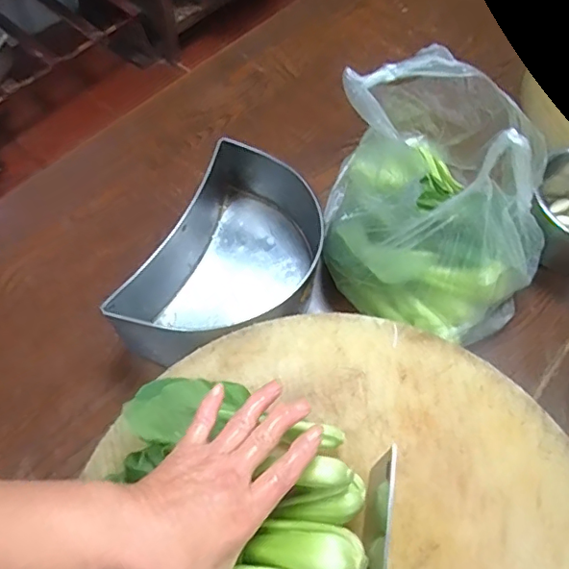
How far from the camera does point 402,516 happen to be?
402mm

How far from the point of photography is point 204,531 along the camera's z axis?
0.310 metres

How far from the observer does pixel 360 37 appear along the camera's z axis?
0.803 meters

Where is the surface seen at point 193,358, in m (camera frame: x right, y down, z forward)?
(-0.076, 0.062, 0.458)

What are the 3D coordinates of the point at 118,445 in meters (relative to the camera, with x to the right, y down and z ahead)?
(-0.128, 0.125, 0.421)

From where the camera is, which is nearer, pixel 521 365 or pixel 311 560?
pixel 311 560

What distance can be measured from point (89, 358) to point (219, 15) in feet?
5.310

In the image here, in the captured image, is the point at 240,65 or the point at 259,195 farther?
the point at 240,65

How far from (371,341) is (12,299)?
15.14 inches

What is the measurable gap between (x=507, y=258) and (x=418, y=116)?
0.624 feet

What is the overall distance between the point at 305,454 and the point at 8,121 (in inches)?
57.74

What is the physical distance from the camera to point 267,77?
0.761 meters

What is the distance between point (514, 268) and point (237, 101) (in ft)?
1.416

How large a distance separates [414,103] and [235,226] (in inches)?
9.04

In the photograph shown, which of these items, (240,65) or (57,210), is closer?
(57,210)

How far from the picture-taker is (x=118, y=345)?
0.548 m

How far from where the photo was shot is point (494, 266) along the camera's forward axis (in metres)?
0.484

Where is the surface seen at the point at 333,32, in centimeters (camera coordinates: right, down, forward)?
(7.3, -37.4, 80.7)

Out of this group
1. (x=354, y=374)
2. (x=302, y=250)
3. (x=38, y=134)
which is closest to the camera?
(x=354, y=374)

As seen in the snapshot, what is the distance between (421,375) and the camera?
0.454 m

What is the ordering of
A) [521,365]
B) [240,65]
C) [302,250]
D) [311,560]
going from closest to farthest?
[311,560] < [521,365] < [302,250] < [240,65]

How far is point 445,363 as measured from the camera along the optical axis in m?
0.458

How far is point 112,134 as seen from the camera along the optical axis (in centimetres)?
67.8
